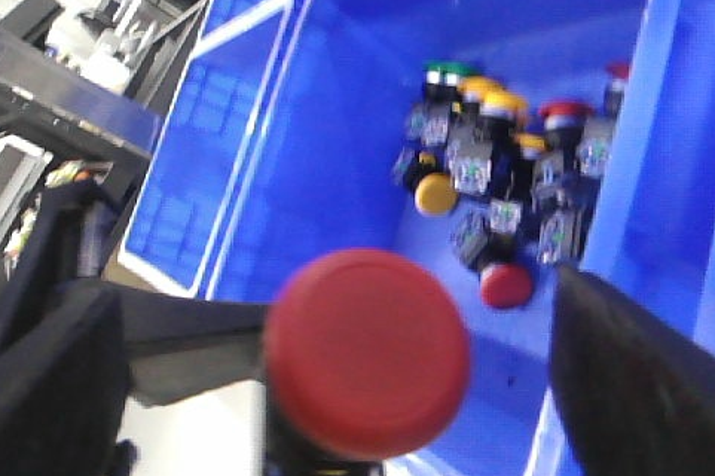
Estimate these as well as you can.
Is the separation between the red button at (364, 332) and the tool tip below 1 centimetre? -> no
